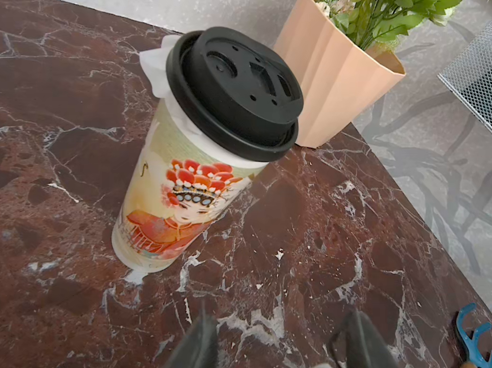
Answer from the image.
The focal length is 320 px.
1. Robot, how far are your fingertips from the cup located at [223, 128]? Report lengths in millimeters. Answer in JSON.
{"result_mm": 95}
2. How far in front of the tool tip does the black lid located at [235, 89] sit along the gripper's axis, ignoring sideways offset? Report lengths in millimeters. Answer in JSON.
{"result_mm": 103}
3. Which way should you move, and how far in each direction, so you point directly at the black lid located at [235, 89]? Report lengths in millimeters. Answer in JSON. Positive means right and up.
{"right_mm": -23, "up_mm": 39}
